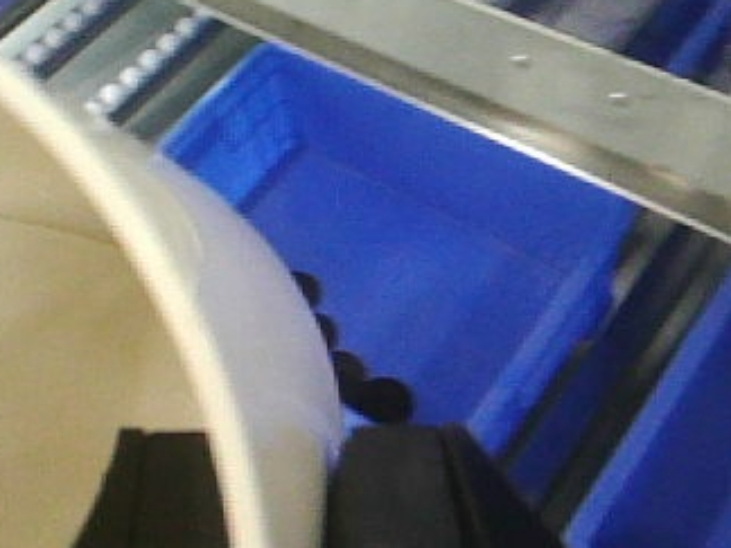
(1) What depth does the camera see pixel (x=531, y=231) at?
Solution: I'd estimate 36.8 inches.
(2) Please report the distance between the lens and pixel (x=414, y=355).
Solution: 42.5 inches from the camera.
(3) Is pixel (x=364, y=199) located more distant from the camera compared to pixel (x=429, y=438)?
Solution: yes
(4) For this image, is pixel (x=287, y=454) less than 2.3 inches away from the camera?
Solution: no
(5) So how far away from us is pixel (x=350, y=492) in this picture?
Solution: About 4.0 inches.
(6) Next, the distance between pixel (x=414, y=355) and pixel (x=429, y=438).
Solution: About 38.3 inches apart.
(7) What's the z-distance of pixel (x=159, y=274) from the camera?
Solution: Depth: 3.6 inches.
